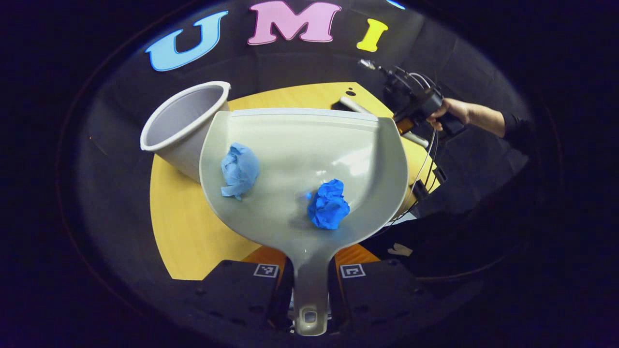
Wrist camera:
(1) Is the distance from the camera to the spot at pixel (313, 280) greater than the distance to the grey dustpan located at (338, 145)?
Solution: no
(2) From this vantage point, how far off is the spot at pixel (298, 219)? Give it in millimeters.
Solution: 140 mm
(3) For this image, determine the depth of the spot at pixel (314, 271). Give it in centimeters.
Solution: 8.9 cm
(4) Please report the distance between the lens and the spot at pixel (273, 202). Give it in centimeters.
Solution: 14.3 cm
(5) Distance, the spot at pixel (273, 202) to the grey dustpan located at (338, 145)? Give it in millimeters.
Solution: 93 mm
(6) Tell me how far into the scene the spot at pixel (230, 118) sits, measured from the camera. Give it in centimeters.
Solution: 14.0 cm
